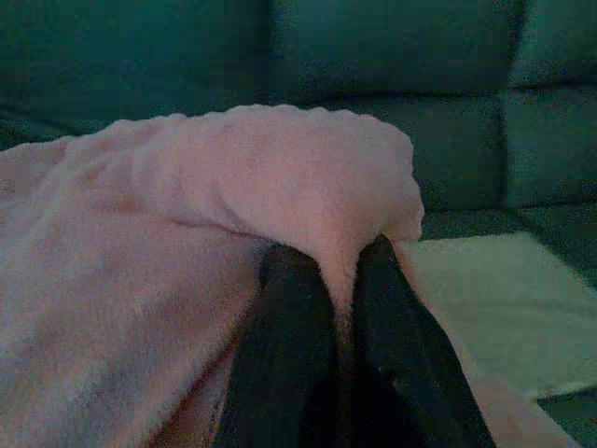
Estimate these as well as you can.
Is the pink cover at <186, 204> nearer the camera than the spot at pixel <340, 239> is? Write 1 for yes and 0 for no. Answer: 0
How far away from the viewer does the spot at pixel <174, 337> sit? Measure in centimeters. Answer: 7.7 cm
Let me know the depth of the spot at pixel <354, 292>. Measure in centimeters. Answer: 6.9 cm
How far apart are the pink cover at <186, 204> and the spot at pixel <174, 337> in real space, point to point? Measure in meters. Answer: 0.040 m
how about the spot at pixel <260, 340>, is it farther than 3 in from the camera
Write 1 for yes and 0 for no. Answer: 0
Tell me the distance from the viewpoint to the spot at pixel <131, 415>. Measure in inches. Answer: 2.6 in
